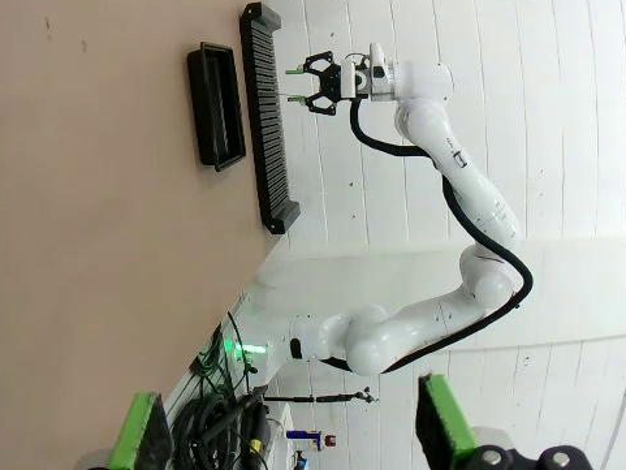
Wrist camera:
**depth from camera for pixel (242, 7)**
Depth: 87.8cm.

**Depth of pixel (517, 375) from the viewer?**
The camera is 222.4cm from pixel (517, 375).

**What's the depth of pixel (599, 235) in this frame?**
Roughly 198.4cm.

